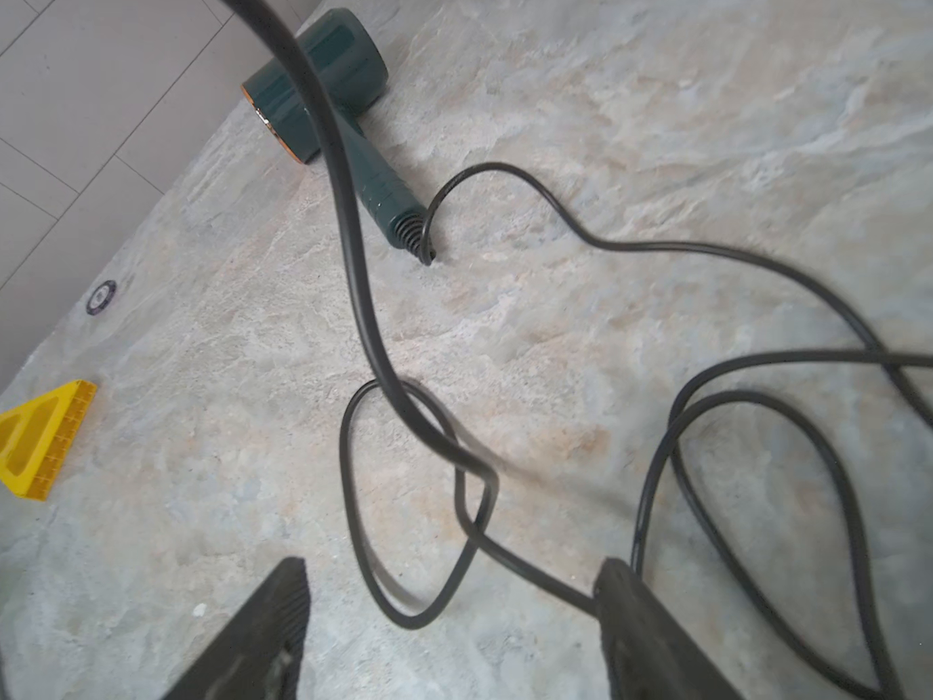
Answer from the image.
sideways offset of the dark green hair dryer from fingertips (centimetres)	left: 9.7
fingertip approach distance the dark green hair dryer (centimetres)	38.1
